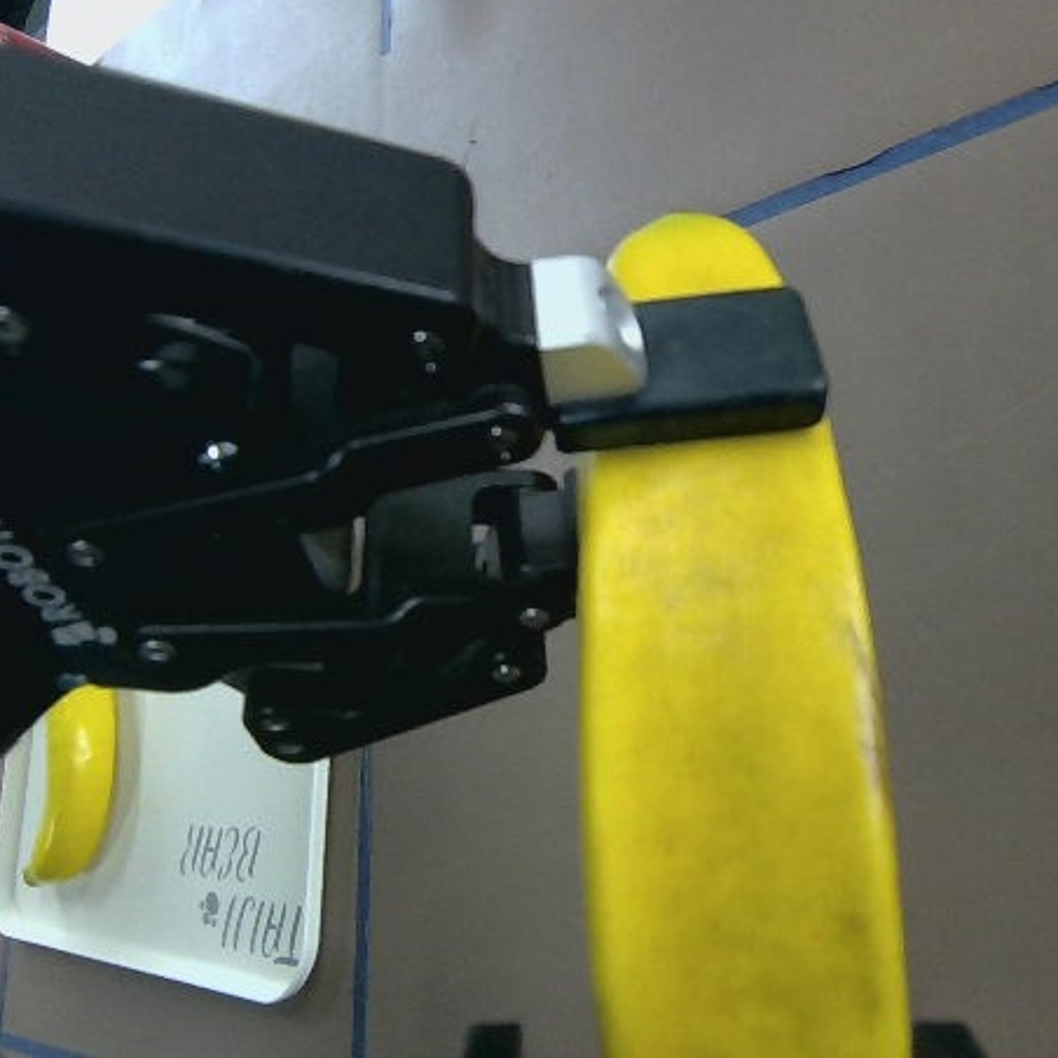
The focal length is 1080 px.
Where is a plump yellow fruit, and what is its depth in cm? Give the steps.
Pixel: (85, 717)
Edges: (48, 783), (113, 792)
Apparent size = √((113 − 48)² + (792 − 783)²) = 66 px
True size ≈ 4.0 cm
Distance from the camera = focal length × true size ÷ apparent size = 1080 × 4.0 ÷ 66 = 65.5 cm
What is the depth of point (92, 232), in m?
0.123
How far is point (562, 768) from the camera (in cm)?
47.6
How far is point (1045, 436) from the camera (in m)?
0.369
